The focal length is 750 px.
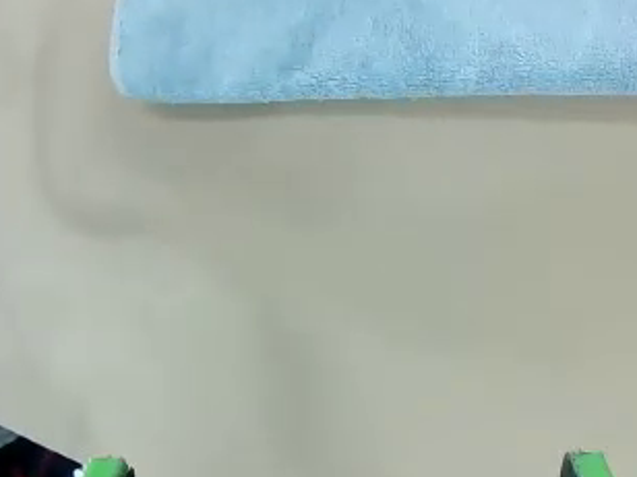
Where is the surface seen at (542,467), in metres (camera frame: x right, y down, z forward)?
(0.115, 0.117, 0.361)

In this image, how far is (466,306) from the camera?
36.8 centimetres

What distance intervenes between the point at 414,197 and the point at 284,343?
0.13m

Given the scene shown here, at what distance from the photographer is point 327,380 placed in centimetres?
42.9

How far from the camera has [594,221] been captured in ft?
1.06

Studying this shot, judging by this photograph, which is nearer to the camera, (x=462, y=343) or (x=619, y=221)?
(x=619, y=221)

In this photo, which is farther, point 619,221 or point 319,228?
point 319,228

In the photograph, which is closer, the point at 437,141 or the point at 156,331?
the point at 437,141

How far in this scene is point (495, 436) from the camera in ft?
1.23

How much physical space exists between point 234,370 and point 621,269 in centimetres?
25.3

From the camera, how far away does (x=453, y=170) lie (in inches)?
14.06

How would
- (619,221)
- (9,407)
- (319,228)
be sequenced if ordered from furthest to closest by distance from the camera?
1. (9,407)
2. (319,228)
3. (619,221)

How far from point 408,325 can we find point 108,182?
0.776 feet

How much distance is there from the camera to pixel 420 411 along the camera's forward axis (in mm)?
398

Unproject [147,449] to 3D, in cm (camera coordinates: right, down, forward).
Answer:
(-12.9, 15.8, 54.2)

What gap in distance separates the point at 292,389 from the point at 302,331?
4.0 cm

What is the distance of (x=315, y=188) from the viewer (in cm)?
40.5

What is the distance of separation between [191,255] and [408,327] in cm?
15.5

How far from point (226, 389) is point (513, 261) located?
0.715ft

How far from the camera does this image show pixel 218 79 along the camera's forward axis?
0.42m

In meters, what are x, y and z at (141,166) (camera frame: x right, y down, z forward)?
(-0.115, -0.048, 0.479)

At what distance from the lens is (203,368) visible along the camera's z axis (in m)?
0.49

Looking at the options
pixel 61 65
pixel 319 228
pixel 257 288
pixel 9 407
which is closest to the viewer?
pixel 319 228
